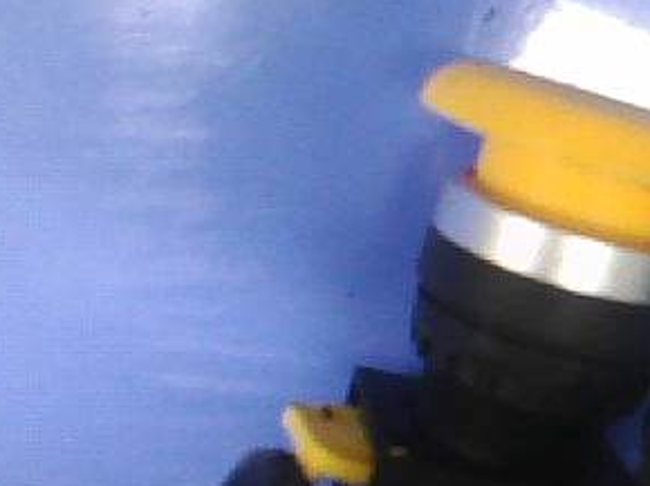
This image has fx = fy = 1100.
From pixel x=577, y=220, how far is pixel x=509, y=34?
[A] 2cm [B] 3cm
B

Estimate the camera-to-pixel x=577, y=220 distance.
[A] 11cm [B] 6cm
A

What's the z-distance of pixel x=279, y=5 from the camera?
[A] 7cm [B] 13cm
B

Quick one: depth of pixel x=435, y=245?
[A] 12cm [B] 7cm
A

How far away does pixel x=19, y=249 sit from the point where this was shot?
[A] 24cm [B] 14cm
B

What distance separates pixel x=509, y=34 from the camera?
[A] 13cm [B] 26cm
A

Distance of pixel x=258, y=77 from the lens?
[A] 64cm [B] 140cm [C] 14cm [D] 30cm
C

